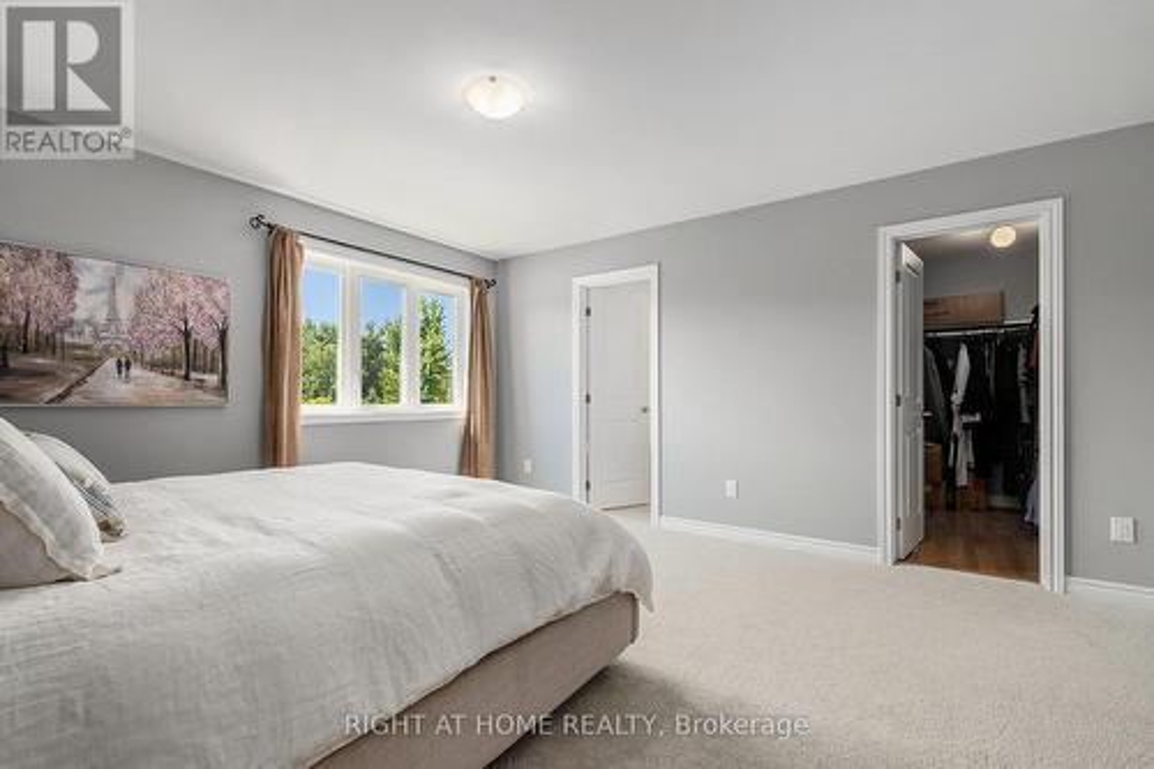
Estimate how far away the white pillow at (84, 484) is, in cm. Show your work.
Endpoints: (33, 431), (115, 540)
True size ~ 38.5 cm
Size in pixels = sqrt((115 - 33)**2 + (540 - 431)**2) = 136 px
Focal length ~ 540 px
Depth = focal length * true size / size in pixels = 540 * 38.5 / 136 = 152.9 cm
